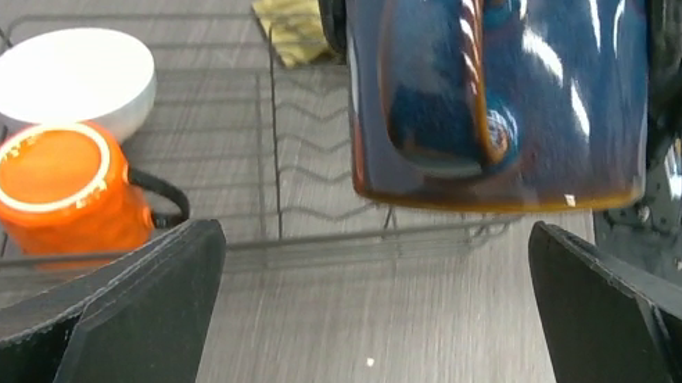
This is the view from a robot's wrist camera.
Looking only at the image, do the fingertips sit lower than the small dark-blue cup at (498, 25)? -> Yes.
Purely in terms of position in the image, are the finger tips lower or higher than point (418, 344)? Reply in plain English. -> In the image, the finger tips appear higher than point (418, 344).
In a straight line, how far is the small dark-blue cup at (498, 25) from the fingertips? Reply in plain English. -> The distance from the fingertips to the small dark-blue cup at (498, 25) is 3.0 inches.
